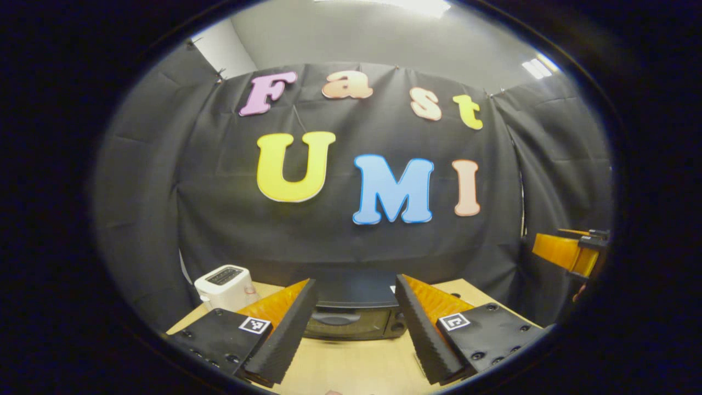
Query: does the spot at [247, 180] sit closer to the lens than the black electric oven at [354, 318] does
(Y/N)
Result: N
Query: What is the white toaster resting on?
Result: The white toaster is on the light wooden table.
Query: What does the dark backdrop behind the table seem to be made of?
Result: It seems to be made of black fabric, with visible folds and wrinkles.
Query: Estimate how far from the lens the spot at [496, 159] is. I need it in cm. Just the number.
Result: 72.7
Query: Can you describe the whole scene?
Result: A fisheye view shows a light wooden table with a white toaster and a dark oven-like appliance on it, with two gripper fingers reaching in from the bottom. Behind the table hangs a black cloth with big colourful letters on it. Part of another orange and black device shows at the right.
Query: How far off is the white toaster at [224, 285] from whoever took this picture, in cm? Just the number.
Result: 37.5
